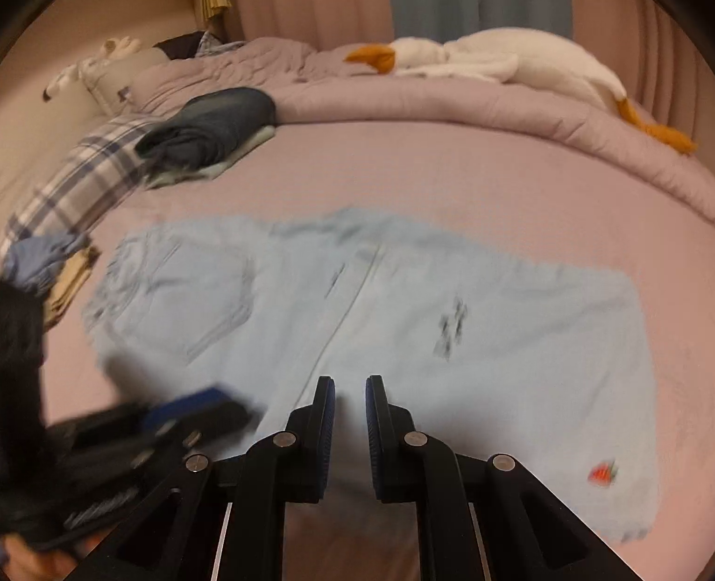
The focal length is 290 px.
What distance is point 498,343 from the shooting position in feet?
0.490

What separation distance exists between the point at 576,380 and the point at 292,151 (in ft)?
1.451

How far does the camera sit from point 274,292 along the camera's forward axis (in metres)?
0.197

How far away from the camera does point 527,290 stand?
169 mm

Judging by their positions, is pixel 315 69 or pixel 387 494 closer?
pixel 387 494

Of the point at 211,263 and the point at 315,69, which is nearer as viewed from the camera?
the point at 211,263

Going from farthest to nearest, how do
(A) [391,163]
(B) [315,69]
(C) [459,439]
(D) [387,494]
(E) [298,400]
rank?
(B) [315,69]
(A) [391,163]
(E) [298,400]
(C) [459,439]
(D) [387,494]

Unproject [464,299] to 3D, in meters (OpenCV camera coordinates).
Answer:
(0.067, 0.005, 0.172)

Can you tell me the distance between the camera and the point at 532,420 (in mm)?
117

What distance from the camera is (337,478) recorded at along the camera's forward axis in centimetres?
11.5

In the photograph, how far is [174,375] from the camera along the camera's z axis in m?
0.160

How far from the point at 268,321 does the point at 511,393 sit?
0.154 m

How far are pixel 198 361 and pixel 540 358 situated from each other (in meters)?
0.215

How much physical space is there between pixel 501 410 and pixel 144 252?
30.1 cm

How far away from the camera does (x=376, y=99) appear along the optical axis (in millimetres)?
423

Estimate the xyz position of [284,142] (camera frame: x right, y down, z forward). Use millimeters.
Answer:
(-124, -258, 439)

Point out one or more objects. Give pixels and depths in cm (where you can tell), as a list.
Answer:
- rolled quilt [494,108]: 36.1 cm
- bed [447,168]: 30.0 cm
- pale pants [378,328]: 16.7 cm
- white goose plush toy [517,61]
- plaid pillow [74,182]

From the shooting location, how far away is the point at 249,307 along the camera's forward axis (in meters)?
0.192
